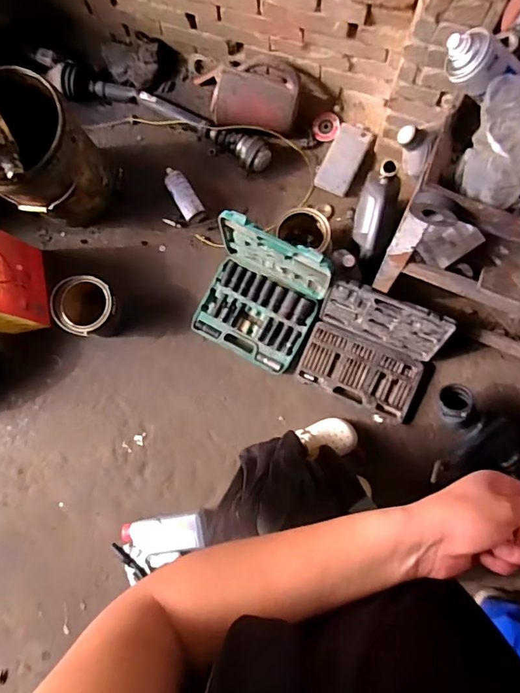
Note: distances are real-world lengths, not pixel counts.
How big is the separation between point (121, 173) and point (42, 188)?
37.0 centimetres

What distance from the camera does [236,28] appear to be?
1.286 m

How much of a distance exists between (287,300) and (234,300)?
0.160 m

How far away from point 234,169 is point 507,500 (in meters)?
1.358

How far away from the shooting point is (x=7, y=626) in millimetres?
1370

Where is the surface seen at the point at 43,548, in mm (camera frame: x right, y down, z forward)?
(-649, 603, 1400)

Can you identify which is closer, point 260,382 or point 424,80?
point 424,80

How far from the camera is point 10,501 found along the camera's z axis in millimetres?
1420

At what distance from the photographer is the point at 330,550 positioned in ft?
1.112

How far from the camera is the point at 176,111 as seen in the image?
1.428 meters

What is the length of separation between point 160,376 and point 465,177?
1.030 meters

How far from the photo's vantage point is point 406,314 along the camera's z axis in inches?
48.19

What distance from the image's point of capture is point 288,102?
4.474ft

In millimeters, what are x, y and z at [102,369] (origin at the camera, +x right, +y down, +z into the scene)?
(-492, 72, 1458)

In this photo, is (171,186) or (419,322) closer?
(419,322)

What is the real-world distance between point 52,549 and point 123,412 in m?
0.453

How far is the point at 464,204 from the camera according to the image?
0.651 metres

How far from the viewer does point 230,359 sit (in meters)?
1.407

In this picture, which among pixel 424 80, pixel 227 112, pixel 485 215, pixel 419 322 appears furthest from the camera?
pixel 227 112

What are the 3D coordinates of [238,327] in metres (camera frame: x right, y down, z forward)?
(-0.066, -0.058, 1.408)

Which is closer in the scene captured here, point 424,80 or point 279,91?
point 424,80

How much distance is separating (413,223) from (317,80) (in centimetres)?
84.2

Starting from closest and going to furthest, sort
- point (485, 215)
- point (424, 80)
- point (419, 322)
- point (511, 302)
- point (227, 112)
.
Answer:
point (485, 215), point (511, 302), point (424, 80), point (419, 322), point (227, 112)
